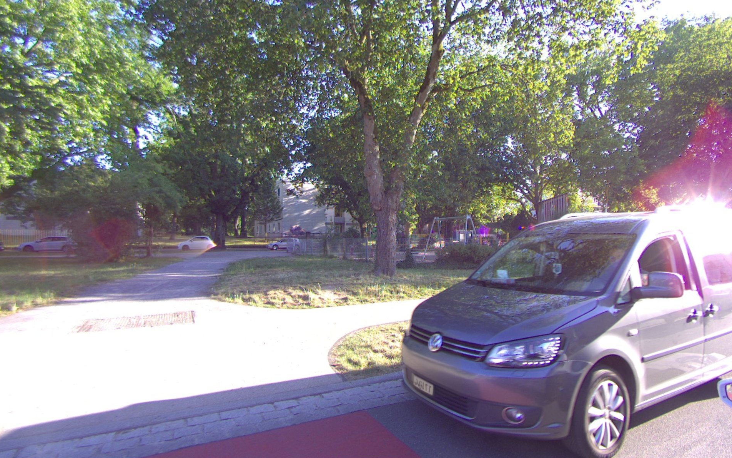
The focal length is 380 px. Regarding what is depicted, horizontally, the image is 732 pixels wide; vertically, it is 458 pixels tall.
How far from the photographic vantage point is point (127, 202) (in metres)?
16.4

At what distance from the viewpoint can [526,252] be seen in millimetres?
4471

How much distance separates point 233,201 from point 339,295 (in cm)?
2556

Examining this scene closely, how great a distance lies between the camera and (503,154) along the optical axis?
3558 centimetres

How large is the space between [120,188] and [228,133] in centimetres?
920

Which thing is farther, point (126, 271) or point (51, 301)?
point (126, 271)

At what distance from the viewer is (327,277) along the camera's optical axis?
9.71 metres

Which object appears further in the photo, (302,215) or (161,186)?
(302,215)

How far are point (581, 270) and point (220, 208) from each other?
28.3 metres

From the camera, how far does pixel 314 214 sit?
64652 millimetres

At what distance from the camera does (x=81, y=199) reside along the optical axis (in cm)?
1559

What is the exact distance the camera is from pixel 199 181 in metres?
25.9

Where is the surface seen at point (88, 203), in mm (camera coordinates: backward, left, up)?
(-15198, 11054, 957)

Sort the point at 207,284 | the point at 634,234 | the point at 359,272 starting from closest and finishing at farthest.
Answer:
the point at 634,234, the point at 207,284, the point at 359,272

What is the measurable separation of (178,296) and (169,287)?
3.90ft

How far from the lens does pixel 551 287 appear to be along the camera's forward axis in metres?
3.41

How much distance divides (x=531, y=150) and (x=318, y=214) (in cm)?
5466

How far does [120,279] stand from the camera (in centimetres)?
997

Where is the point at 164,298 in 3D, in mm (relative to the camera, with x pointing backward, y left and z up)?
(-7702, 4094, -1347)

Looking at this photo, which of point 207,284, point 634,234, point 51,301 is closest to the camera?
point 634,234

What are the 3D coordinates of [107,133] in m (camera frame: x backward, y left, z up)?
(-23.59, 15.97, 5.65)

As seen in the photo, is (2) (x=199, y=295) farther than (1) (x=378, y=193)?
No

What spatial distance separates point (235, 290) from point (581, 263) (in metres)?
6.93
